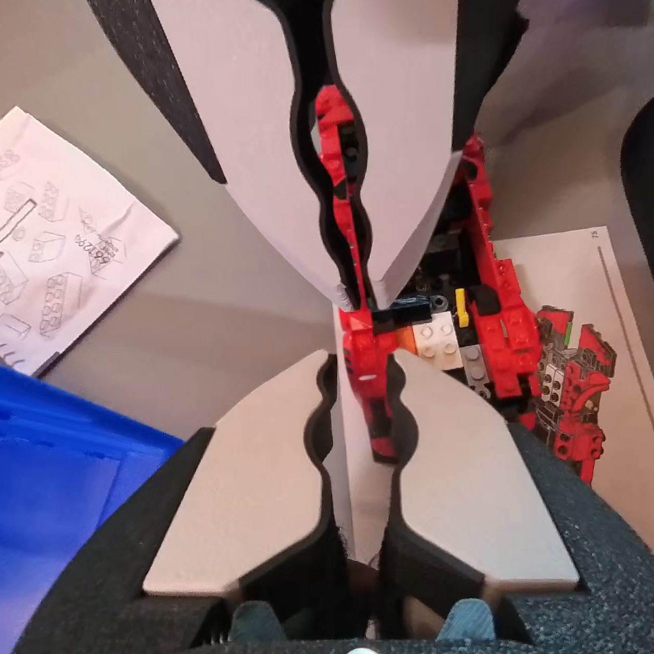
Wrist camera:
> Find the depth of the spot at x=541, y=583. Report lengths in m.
0.056
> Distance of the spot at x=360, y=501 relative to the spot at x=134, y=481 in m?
0.086
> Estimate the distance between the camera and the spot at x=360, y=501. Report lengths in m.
0.155
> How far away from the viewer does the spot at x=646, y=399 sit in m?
0.155
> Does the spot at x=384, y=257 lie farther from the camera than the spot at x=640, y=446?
No.
